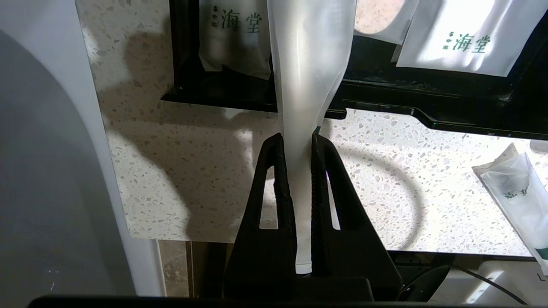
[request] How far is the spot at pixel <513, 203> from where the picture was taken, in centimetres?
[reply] The estimated depth of the spot at pixel <513, 203> from the camera is 22.6 centimetres.
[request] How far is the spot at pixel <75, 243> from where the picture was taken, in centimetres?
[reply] The estimated depth of the spot at pixel <75, 243> from the camera is 105.3 centimetres.
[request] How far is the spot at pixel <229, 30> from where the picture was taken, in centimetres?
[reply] The estimated depth of the spot at pixel <229, 30> from the camera is 13.9 centimetres.
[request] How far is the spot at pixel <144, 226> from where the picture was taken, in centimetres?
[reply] The estimated depth of the spot at pixel <144, 226> from the camera is 24.6 centimetres.
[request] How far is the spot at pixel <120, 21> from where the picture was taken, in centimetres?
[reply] The estimated depth of the spot at pixel <120, 21> from the camera is 15.4 centimetres.
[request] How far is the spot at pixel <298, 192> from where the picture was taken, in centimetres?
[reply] The estimated depth of the spot at pixel <298, 192> from the camera is 13.9 centimetres.
